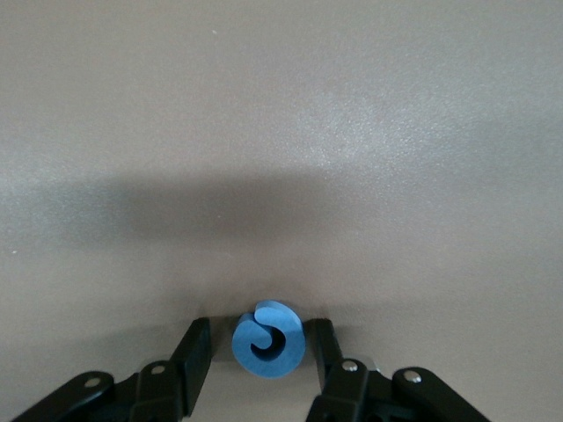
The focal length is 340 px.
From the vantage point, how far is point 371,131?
0.14 metres

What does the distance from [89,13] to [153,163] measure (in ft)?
0.22

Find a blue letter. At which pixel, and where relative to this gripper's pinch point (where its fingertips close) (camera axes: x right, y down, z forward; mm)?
[266, 339], offset (4, -5, -18)

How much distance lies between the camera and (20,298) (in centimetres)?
15.3

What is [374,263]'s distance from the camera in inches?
5.82

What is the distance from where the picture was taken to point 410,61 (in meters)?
0.14

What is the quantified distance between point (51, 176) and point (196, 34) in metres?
0.09

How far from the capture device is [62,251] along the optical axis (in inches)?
5.94

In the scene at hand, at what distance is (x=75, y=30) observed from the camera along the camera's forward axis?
14.1cm

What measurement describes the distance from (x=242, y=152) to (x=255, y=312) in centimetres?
6.8

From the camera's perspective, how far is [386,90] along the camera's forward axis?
0.461ft

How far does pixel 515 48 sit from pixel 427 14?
0.04 metres

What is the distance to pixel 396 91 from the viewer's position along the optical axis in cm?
14.0

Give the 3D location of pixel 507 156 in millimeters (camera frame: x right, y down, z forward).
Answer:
(94, -23, 142)

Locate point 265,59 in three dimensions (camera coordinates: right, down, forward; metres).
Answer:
(-0.008, -0.063, 0.140)
